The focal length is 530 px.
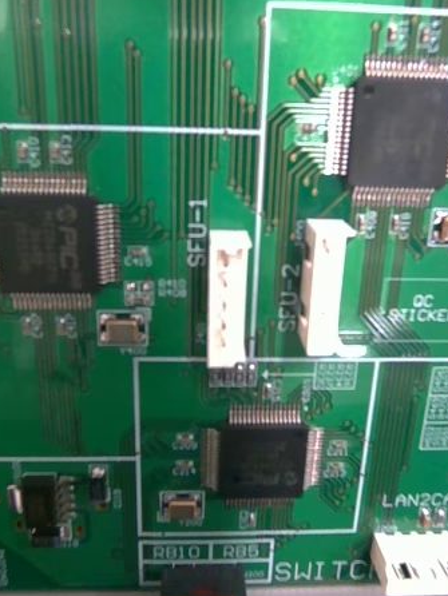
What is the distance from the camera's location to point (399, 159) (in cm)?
5.0

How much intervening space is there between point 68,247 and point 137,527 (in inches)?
1.39

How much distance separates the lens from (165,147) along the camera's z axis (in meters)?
0.049

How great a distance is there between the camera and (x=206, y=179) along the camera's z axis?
0.164 ft

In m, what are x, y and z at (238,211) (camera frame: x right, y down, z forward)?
(0.001, -0.008, 0.051)

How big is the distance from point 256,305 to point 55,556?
40 millimetres

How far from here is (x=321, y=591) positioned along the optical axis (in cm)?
7.0

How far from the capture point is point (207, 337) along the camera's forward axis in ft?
0.182

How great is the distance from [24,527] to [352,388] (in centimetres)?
4.2

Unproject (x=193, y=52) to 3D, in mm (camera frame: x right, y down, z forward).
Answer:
(-3, -22, 46)

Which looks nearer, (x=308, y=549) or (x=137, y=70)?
(x=137, y=70)

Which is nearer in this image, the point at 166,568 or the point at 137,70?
the point at 137,70

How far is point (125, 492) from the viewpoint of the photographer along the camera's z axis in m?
0.062

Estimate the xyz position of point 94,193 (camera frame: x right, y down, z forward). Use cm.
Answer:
(-1.2, -1.0, 5.0)

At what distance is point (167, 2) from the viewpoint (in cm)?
4.4

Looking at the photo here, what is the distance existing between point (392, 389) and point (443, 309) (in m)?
0.011

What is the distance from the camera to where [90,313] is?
2.14 inches

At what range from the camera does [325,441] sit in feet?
0.201
